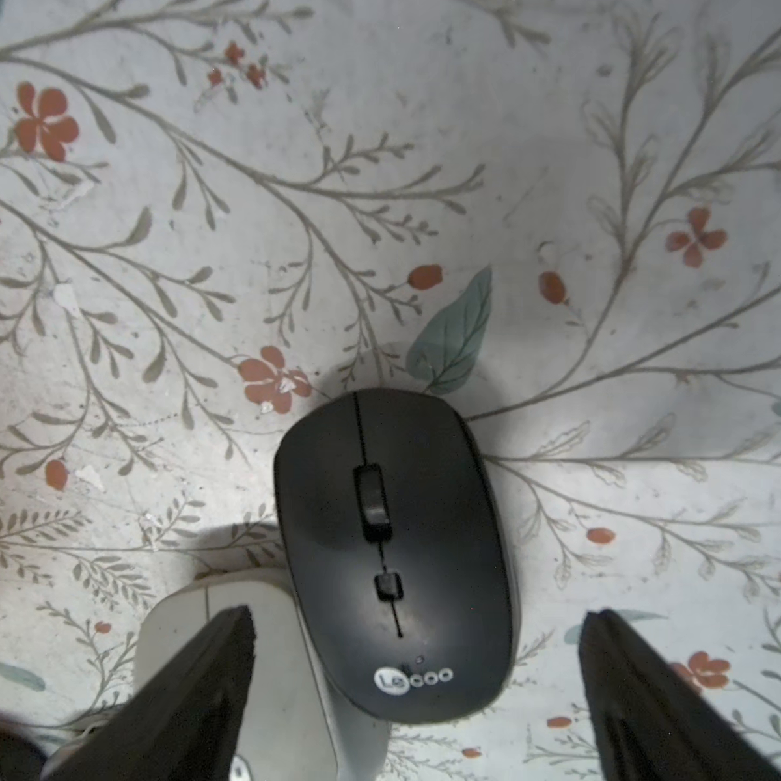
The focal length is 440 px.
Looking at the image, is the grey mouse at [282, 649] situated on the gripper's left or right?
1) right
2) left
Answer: 2
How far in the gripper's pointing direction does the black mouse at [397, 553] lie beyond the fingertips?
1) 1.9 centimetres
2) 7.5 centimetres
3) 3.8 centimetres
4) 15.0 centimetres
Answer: 1
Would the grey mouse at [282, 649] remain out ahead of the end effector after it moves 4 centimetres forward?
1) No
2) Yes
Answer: 1
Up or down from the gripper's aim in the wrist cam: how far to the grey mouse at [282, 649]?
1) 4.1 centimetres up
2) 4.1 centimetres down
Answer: 2
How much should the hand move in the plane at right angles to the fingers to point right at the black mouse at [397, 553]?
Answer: 0.7 centimetres left and 0.2 centimetres up.
